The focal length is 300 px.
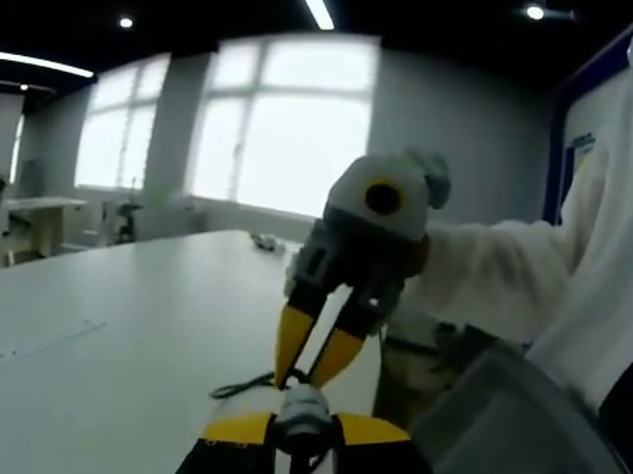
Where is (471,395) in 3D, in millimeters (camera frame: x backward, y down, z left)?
(-239, 153, -160)

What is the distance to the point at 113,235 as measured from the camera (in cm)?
246.9

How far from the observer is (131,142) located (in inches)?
112.95

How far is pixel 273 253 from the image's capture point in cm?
156.0

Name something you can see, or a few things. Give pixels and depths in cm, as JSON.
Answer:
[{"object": "gland", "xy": [301, 411], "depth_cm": 8.9}]

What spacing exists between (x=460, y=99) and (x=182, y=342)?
2.559 meters

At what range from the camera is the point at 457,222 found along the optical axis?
7.197 ft

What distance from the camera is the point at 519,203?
203.2 cm

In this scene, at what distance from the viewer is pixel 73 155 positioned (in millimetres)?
3109

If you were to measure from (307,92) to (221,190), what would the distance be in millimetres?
1204

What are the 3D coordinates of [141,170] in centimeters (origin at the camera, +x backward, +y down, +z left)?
(-285.1, -79.8, 191.5)

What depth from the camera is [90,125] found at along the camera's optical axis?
3.021m

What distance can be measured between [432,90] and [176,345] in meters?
2.517

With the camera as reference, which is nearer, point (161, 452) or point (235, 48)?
point (161, 452)

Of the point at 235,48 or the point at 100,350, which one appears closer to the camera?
the point at 100,350

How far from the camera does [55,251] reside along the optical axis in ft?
7.489

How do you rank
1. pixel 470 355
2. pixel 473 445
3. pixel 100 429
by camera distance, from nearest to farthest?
1. pixel 473 445
2. pixel 100 429
3. pixel 470 355

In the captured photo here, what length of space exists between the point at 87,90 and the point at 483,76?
484.9 centimetres
